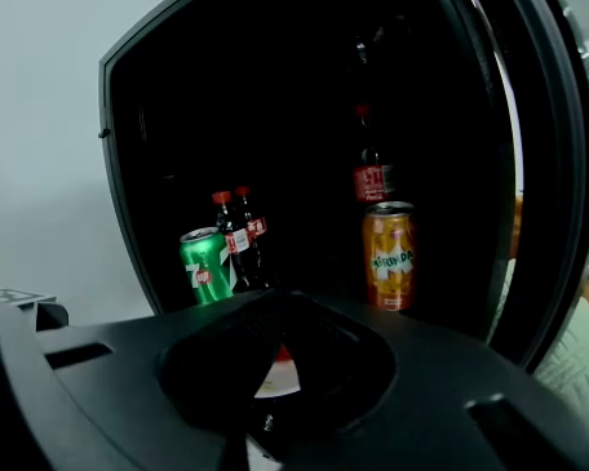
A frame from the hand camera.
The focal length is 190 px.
Input: Please report the distance between the lens and the point at (191, 275).
(1) 19.1 inches (2) 9.0 inches
Output: (2)
Input: I want to know how far the point at (362, 115) is from the camera.
(1) 4.0 inches (2) 5.8 inches (3) 8.4 inches
Output: (3)
Input: Please report how much more distance separates the camera from the point at (199, 272) than from the point at (401, 261).
(1) 3.1 inches (2) 1.0 inches (3) 1.7 inches
Output: (3)
Input: Which is farther away in this picture, the point at (215, 265) or the point at (218, 204)?
(1) the point at (218, 204) (2) the point at (215, 265)
Output: (1)
